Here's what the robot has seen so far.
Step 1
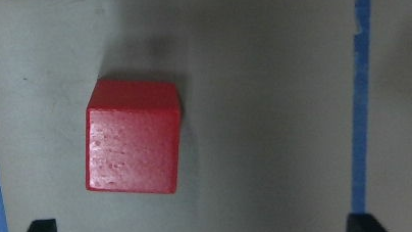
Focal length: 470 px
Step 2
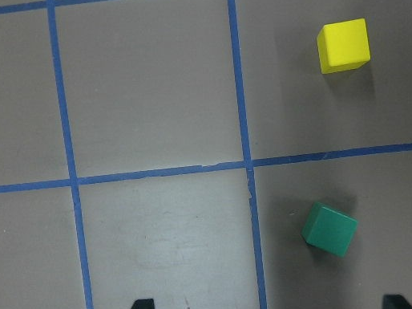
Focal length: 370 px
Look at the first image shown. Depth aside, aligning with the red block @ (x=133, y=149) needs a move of 0.027 m to the left and 0.001 m up.
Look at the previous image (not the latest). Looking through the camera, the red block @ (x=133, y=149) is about 0.242 m away.
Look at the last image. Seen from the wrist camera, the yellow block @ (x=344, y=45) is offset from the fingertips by 0.114 m to the right.
